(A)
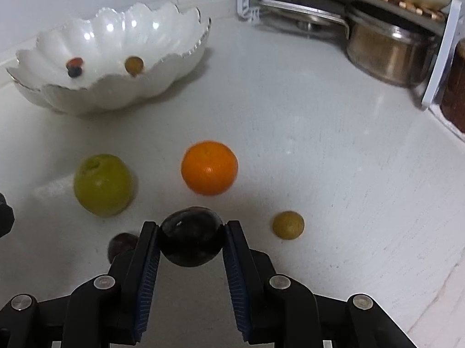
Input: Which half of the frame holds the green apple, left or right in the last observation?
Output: left
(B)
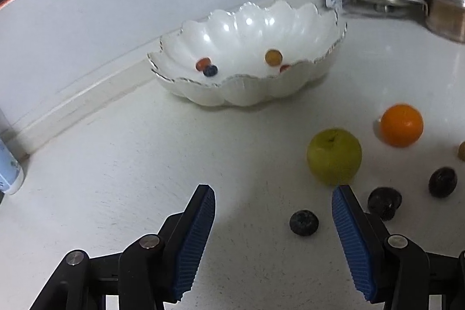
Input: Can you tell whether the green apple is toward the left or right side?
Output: right
